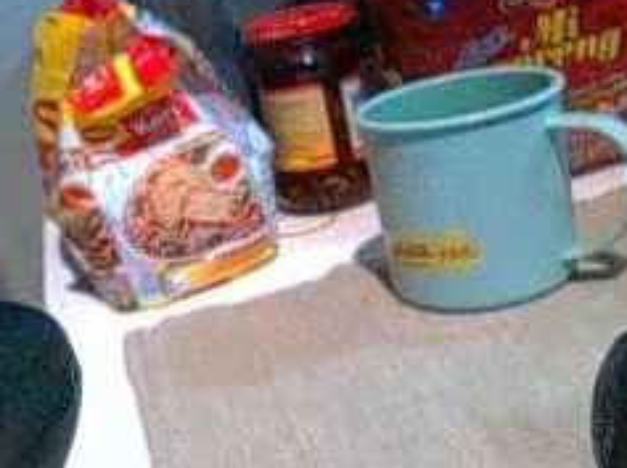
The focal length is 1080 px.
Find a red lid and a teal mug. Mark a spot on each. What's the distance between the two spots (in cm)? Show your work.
Red lid: at (313, 19), depth: about 56.0 cm
Teal mug: at (464, 146), depth: about 39.9 cm
Difference in the image plane: about 9.5 cm
Depth difference = 56.0 - 39.9 = 16.1 cm
Total distance = sqrt(difference in the image plane^2 + depth difference^2) = sqrt(9.5^2 + 16.1^2) = 18.7 cm
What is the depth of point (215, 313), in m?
0.49
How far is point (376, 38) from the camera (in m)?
0.56
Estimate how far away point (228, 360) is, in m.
0.44
